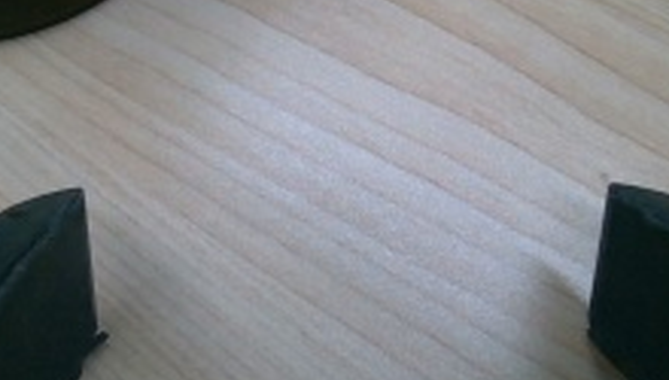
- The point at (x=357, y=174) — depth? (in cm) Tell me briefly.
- The point at (x=357, y=174) sits about 11.6 centimetres away.
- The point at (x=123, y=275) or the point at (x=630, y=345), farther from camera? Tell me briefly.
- Looks like the point at (x=123, y=275).
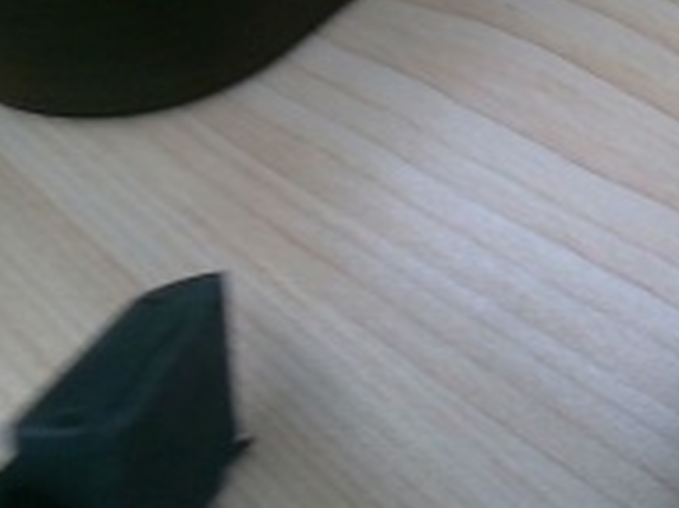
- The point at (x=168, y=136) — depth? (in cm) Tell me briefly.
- The point at (x=168, y=136) sits about 13.4 centimetres away.
